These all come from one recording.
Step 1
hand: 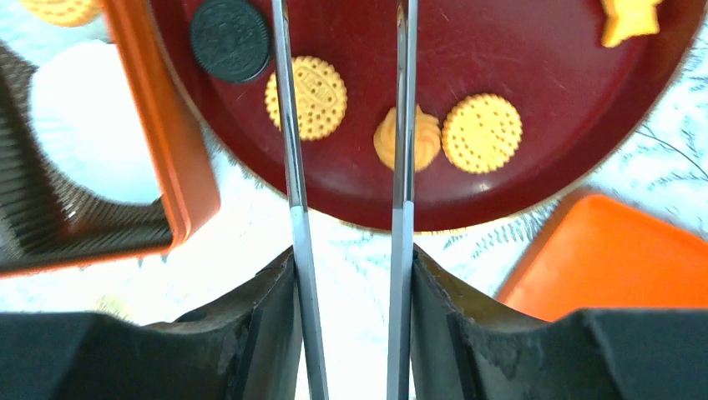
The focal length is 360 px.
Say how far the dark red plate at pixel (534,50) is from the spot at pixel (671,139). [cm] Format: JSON {"answer_cm": 12}
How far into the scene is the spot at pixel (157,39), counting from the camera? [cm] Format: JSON {"answer_cm": 19}
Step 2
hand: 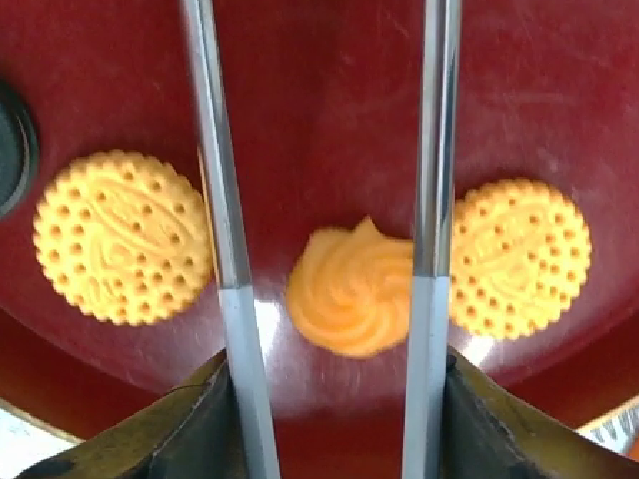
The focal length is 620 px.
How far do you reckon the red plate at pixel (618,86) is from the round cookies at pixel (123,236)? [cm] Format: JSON {"answer_cm": 15}
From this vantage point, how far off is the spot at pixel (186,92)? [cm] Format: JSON {"answer_cm": 17}
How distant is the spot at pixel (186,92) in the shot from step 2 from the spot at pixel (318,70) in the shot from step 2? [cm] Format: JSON {"answer_cm": 4}
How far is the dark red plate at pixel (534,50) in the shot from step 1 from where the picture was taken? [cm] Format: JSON {"answer_cm": 22}
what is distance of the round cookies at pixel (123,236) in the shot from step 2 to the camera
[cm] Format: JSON {"answer_cm": 17}
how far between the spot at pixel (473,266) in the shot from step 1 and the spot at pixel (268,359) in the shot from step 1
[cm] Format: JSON {"answer_cm": 21}
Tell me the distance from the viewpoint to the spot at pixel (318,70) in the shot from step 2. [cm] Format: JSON {"answer_cm": 17}
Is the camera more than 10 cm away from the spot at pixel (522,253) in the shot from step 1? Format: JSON {"answer": true}
